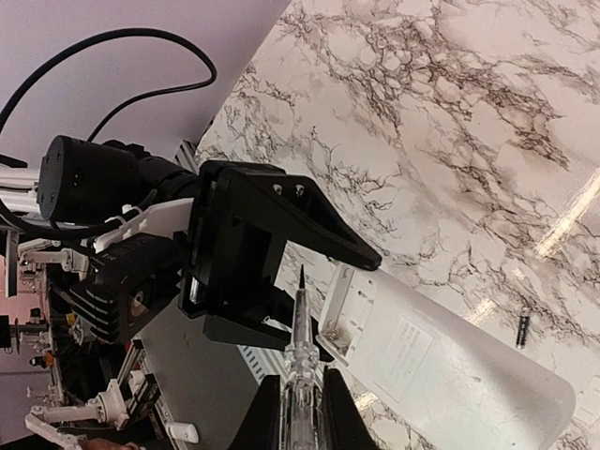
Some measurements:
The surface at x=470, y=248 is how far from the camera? 12 inches.
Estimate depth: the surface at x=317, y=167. 18 inches.
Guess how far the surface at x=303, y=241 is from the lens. 6 inches.
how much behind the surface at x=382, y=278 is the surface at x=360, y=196 10 inches.
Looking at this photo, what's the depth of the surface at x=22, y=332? 86 inches.
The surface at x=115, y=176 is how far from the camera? 7 inches.
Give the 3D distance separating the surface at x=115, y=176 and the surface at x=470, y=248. 13 inches.
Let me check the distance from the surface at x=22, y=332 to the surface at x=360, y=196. 132 inches.
